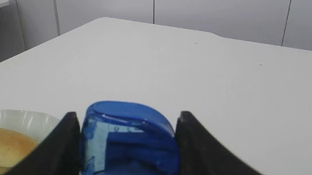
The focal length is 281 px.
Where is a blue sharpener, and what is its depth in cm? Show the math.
Location: (128, 150)
Edges: (80, 151), (178, 151)
Span in pixels = 178 - 80 = 98 px
Physical span ≈ 3.6 cm
Depth = focal length · physical span / span in pixels = 281 · 3.6 / 98 = 10.3 cm
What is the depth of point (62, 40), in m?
0.846
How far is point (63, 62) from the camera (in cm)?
70.6
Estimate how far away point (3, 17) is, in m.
1.573
